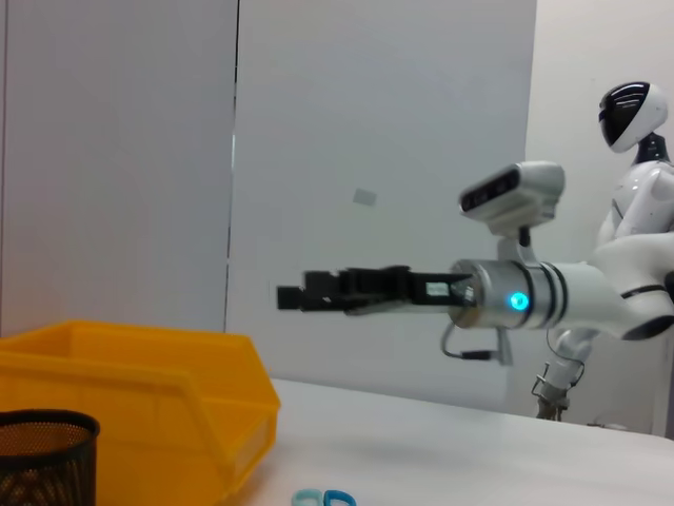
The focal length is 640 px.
Question: For this image, determine the depth of the point at (440, 83). Report lengths in m. Number only.
Answer: 0.850

Question: Checking: how far is the point at (234, 466) from the point at (230, 309), in m? Number only.
Answer: 0.477

Question: Range to the point at (641, 363), in m? Number only.
Answer: 2.448

Question: Which one is less deep in the scene, the point at (603, 355) or the point at (284, 93)?
Answer: point at (284, 93)

